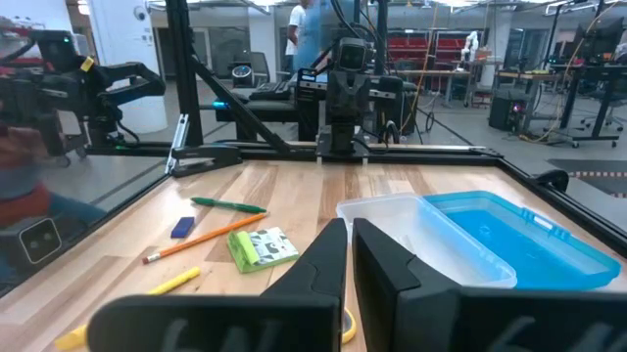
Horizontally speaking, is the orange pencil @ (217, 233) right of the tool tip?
No.
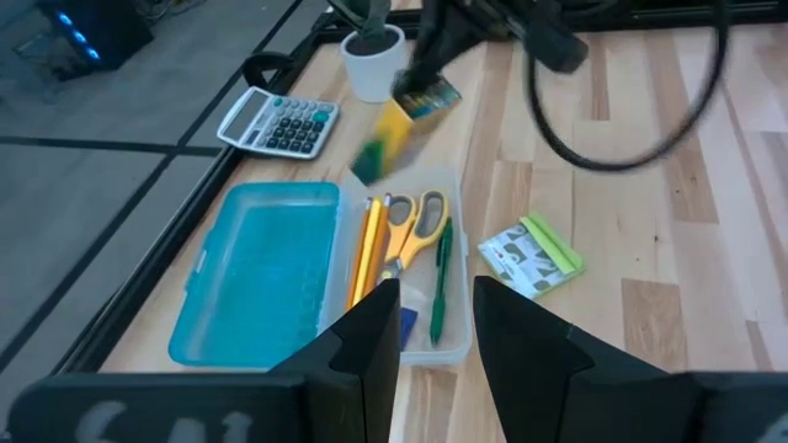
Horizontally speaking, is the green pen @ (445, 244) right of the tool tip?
Yes.
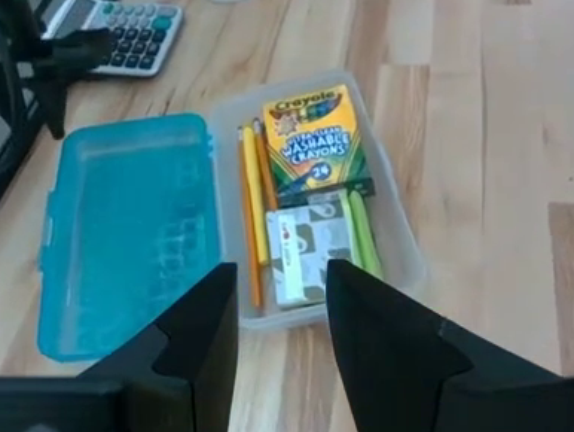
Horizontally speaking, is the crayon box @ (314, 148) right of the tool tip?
Yes.
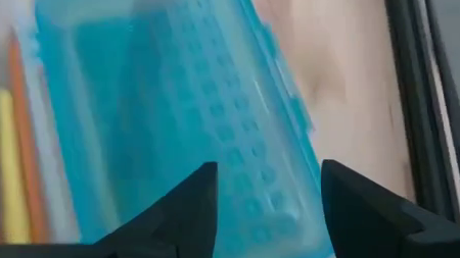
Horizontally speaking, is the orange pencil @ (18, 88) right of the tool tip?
No.
